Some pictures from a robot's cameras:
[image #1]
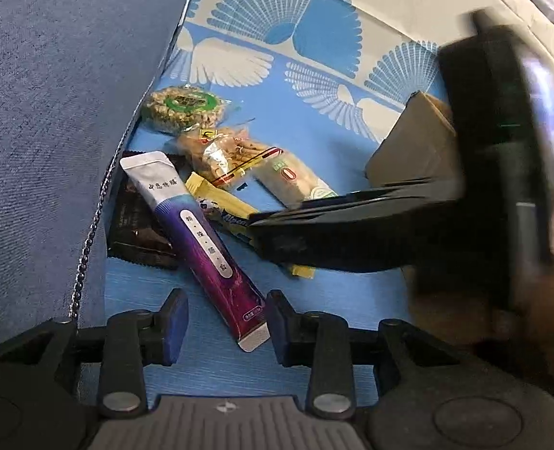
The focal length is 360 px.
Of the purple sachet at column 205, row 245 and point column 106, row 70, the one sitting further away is the purple sachet at column 205, row 245.
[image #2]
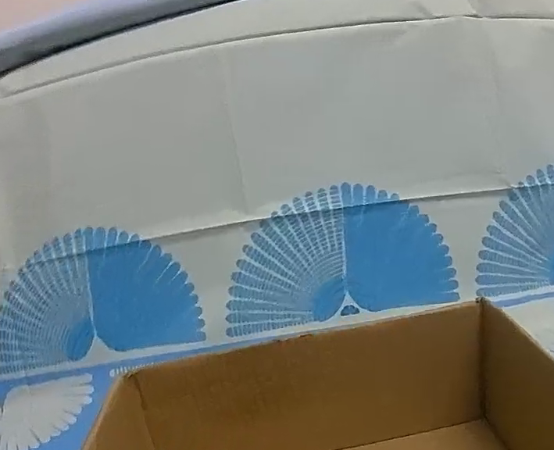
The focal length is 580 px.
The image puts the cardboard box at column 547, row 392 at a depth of 29.9 cm.
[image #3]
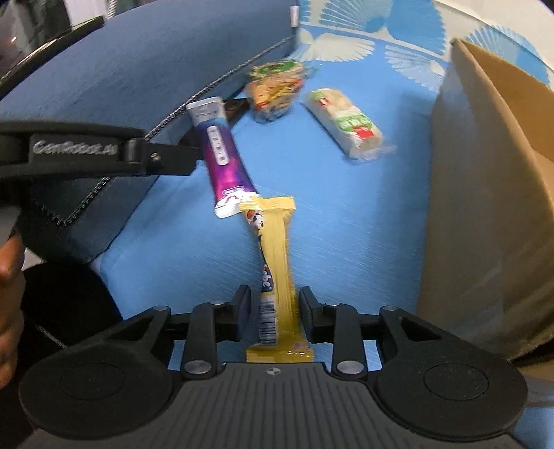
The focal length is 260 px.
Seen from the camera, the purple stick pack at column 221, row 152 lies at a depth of 22.4 cm.
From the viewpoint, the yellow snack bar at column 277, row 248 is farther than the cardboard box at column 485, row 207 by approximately 4.6 cm.
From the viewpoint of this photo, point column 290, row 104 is 26.7 cm away.
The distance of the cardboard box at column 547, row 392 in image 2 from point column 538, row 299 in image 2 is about 38.2 cm.
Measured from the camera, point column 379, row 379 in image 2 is 40.6 cm away.
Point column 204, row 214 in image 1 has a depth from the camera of 24.8 cm.
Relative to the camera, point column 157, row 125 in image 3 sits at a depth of 23.1 cm.
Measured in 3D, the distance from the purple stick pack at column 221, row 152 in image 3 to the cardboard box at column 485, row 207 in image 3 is 20.8 cm.
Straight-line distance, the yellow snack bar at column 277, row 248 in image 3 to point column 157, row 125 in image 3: 19.3 cm.
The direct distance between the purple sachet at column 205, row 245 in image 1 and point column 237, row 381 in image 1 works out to 8.9 cm.
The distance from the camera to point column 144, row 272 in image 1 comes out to 22.3 cm.
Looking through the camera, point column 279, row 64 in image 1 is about 56.3 cm away.
